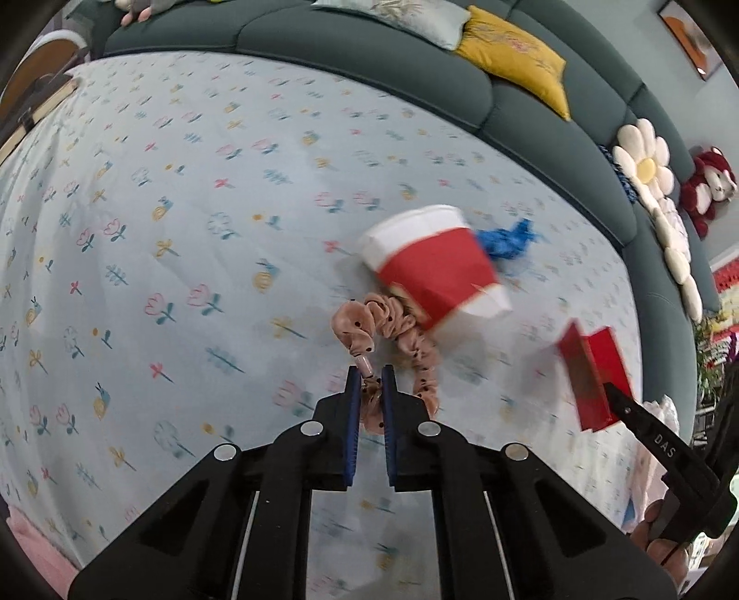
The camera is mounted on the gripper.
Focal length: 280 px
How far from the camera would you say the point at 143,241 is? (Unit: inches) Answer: 5.7
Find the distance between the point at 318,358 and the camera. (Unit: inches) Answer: 6.3
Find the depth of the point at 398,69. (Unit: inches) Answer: 20.0
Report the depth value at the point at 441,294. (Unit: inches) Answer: 6.1
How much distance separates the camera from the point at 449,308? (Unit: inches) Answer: 6.0
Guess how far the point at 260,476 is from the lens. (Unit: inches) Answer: 2.5
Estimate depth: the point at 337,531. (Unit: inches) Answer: 4.8
